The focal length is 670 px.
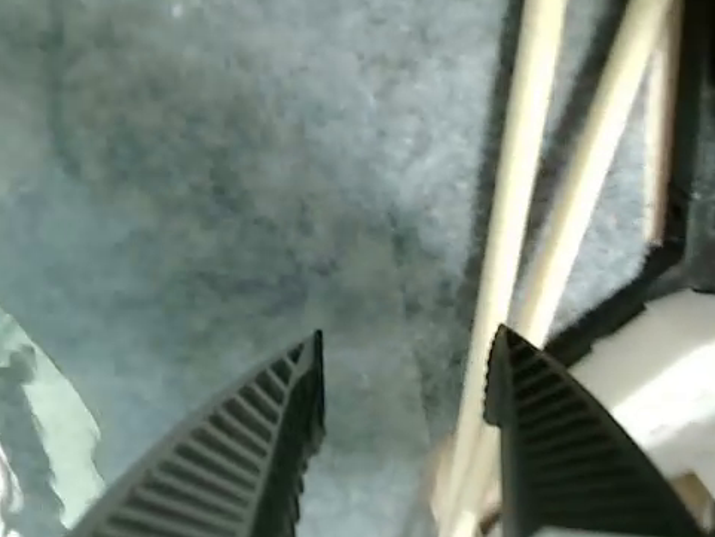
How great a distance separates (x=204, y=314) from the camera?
0.12 meters

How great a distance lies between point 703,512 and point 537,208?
0.284ft

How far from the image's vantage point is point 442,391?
148 millimetres

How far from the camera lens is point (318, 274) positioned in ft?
0.40

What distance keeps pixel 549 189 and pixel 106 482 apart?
107mm

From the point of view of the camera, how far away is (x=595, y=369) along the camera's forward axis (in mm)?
143

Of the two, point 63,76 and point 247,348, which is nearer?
point 63,76

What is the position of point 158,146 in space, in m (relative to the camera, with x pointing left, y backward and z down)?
(0.029, -0.099, -0.018)

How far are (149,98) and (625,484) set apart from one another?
0.271 ft

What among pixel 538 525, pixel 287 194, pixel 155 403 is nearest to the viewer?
pixel 538 525

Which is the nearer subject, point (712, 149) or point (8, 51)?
point (8, 51)

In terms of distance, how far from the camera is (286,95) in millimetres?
98

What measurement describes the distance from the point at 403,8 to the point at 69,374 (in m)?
0.09

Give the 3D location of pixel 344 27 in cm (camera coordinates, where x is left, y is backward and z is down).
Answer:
(0.2, -9.4, -3.4)

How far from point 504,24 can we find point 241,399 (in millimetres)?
70

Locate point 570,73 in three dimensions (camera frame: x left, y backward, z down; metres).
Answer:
(-0.034, -0.106, -0.031)

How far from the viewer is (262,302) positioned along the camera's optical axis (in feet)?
0.40

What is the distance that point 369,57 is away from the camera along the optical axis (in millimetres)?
97

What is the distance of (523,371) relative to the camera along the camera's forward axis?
111mm

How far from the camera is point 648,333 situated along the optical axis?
13.8cm

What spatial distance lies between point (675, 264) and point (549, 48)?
6.3 cm

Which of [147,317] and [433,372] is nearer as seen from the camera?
[147,317]

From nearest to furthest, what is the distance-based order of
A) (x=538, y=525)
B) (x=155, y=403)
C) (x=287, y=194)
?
(x=538, y=525)
(x=287, y=194)
(x=155, y=403)
